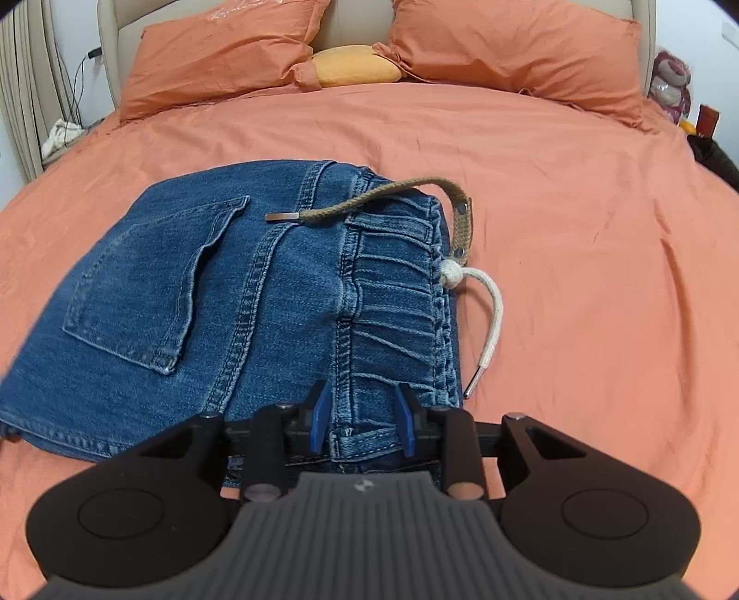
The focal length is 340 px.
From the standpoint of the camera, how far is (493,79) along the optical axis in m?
0.594

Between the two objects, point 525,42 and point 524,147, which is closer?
point 524,147

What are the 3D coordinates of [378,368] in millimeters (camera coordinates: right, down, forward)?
(6, 28, 158)

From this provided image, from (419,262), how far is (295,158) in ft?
0.857

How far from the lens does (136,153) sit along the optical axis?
51.0 centimetres

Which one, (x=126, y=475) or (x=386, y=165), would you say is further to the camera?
(x=386, y=165)

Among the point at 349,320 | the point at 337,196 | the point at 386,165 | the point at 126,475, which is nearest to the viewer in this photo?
the point at 126,475

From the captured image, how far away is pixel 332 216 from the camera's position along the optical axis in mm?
207

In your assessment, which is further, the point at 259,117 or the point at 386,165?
the point at 259,117

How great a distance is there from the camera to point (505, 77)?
579 millimetres

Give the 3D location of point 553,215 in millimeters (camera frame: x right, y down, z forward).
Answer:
(177, -88, 274)

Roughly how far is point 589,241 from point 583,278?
0.053 m

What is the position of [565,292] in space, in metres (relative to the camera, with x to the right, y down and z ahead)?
(0.146, -0.012, 0.215)

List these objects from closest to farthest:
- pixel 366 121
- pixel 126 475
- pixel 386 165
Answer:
pixel 126 475 < pixel 386 165 < pixel 366 121

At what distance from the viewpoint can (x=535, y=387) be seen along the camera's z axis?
0.174 meters

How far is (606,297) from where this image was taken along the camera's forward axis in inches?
8.19

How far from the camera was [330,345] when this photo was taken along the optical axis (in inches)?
6.42

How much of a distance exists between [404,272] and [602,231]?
0.713 ft

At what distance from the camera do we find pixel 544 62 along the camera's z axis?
1.724 ft

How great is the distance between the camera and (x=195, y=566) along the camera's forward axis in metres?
0.035

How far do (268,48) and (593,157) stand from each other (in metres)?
0.728

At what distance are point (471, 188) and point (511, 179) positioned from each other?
0.055 m

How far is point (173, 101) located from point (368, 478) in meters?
1.030
